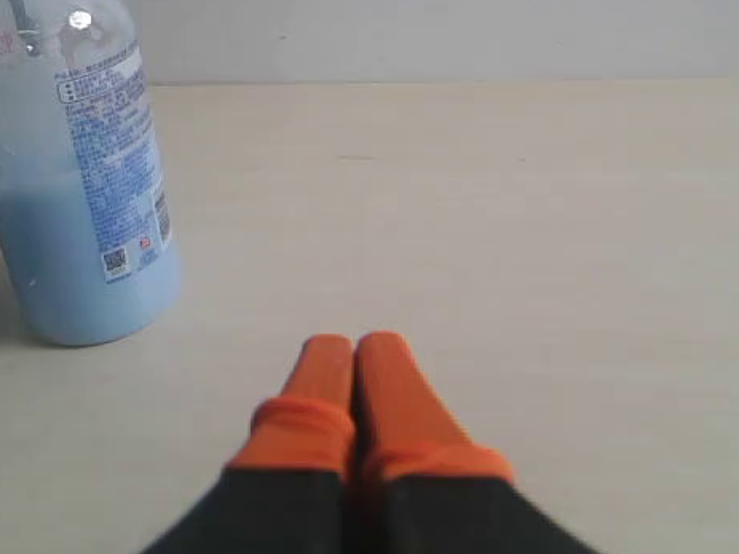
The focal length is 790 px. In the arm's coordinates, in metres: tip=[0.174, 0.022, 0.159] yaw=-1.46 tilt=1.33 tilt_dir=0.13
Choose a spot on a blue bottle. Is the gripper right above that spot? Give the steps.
Blue bottle: pixel (75, 174)
Spot straight below the gripper: below the image
Offset right in the image: about -0.130 m
Offset up in the image: about 0.227 m
Image right, in the arm's axes = (cos(yaw), sin(yaw)) = (cos(-1.46), sin(-1.46)) = (0.111, -0.994)
Image up, in the arm's axes = (-sin(yaw), cos(yaw)) = (0.994, 0.111)
Move = offset right * image right + offset up * image up = -0.130 * (0.111, -0.994) + 0.227 * (0.994, 0.111) = (0.211, 0.154) m
New position = tip + move = (0.174, 0.022) + (0.211, 0.154) = (0.385, 0.176) m
Length of the move = sqrt(0.211^2 + 0.154^2) = 0.261 m
Lined up (within 0.02 m)? 0.261 >= 0.02, so no
